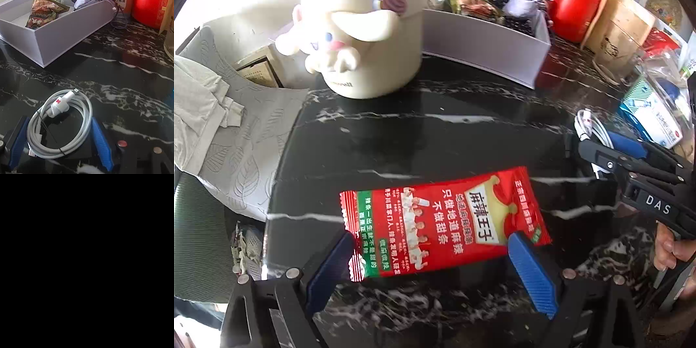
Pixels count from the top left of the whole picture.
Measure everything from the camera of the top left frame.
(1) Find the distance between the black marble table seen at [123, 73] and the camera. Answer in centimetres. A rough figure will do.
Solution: The camera is 18 centimetres from the black marble table seen at [123, 73].
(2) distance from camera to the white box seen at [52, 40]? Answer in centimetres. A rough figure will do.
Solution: The depth is 16 centimetres.
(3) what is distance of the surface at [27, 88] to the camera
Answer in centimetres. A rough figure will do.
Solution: Looks like 15 centimetres.
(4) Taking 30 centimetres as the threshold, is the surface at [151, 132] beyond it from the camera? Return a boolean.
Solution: false
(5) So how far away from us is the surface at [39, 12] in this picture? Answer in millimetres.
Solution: It's 202 millimetres away.
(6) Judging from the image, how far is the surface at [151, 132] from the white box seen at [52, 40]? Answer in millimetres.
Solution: I'd say 170 millimetres.
